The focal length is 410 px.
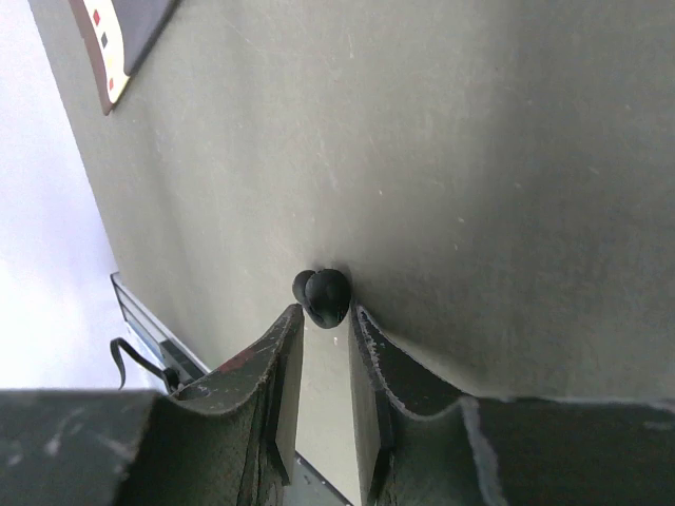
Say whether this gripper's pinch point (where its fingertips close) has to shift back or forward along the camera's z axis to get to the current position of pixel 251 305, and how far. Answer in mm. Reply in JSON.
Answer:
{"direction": "forward", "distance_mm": 76}

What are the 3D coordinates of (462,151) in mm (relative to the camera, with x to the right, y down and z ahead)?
(29, -25, 97)

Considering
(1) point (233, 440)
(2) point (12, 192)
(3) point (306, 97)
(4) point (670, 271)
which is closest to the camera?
(1) point (233, 440)

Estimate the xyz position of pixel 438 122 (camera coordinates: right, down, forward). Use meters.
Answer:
(0.024, -0.032, 0.100)

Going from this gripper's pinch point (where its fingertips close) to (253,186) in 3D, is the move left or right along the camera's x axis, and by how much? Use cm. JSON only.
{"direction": "left", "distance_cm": 3.3}

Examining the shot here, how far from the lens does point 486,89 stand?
88 millimetres

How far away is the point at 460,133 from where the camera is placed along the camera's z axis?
0.096 metres

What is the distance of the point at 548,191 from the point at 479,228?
0.76 inches

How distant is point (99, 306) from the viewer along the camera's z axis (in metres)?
0.566

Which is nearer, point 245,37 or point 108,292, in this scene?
point 245,37

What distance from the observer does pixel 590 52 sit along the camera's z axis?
7.2 cm

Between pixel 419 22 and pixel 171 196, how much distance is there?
216 mm

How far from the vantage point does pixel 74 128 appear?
1.454ft

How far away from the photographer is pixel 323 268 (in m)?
0.159

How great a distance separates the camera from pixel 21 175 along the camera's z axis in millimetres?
474

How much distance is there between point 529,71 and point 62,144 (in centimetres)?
56.2

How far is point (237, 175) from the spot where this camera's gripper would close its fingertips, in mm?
80

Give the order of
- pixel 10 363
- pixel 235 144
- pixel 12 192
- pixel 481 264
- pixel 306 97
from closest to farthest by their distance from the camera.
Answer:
pixel 481 264 → pixel 306 97 → pixel 235 144 → pixel 12 192 → pixel 10 363

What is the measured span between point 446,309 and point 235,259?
135 millimetres

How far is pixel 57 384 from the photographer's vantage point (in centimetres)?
55.5

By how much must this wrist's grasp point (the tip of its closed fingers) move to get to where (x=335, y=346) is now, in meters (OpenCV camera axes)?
(0.003, 0.017, 0.022)

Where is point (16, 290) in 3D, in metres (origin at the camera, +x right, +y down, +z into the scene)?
(-0.392, 0.042, 0.498)

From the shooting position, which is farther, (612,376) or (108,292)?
(108,292)

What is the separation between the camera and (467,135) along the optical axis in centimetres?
9.5

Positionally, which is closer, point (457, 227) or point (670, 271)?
point (670, 271)

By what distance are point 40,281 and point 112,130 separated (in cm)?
29.8
